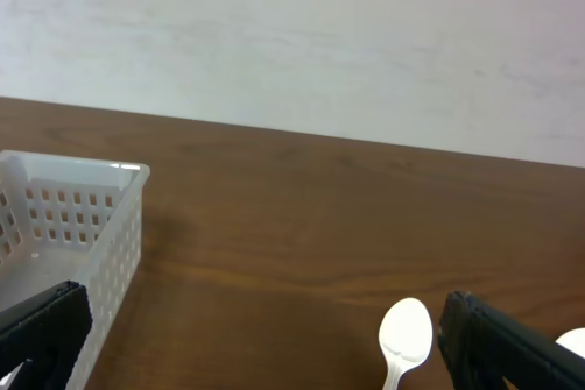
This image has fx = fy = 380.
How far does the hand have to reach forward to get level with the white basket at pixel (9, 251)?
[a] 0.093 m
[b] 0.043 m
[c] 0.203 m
[c] 0.203 m
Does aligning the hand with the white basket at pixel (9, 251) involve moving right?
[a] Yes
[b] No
[b] No
